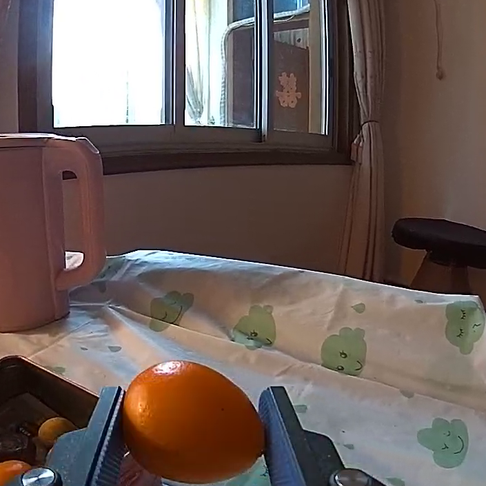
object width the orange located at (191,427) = 3.6 centimetres
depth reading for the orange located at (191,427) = 10.0 centimetres
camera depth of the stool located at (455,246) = 166.1 centimetres
